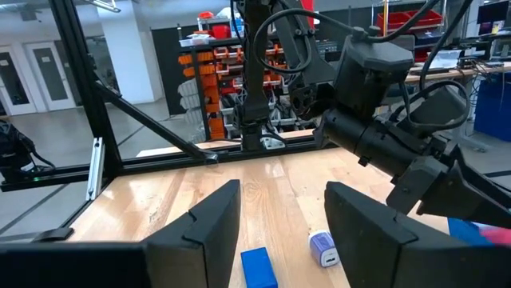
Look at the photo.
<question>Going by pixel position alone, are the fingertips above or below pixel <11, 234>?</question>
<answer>Above</answer>
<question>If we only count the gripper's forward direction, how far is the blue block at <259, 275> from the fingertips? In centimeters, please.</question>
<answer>Approx. 13 centimetres</answer>
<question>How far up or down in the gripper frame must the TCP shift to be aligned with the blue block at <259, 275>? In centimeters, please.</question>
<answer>Down: 19 centimetres</answer>
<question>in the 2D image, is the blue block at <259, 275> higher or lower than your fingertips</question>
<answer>Lower</answer>
